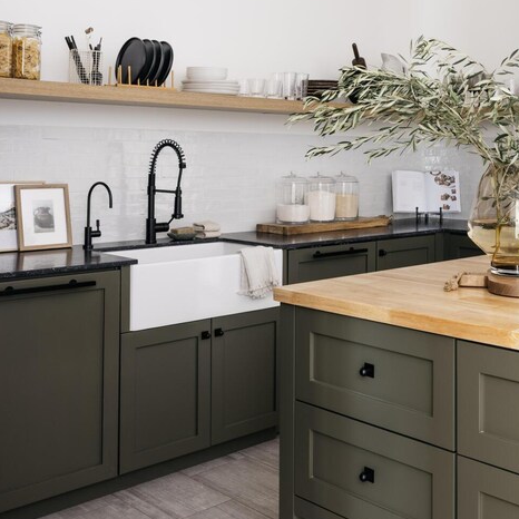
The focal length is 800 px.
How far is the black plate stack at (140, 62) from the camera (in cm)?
389.1
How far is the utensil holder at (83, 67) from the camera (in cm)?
368.2
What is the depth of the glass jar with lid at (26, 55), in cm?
340.0
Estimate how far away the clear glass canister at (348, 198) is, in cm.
494.1
